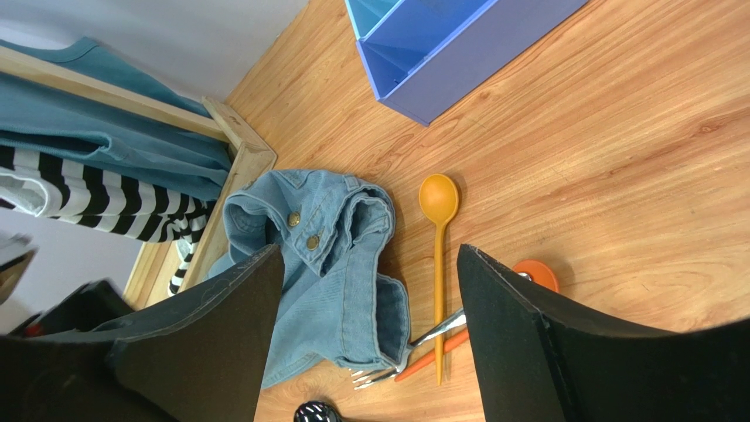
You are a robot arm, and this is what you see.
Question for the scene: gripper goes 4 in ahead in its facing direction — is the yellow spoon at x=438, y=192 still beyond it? Yes
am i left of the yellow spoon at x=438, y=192 Yes
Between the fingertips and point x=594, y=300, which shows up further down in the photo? Point x=594, y=300
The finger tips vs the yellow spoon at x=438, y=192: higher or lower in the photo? Lower
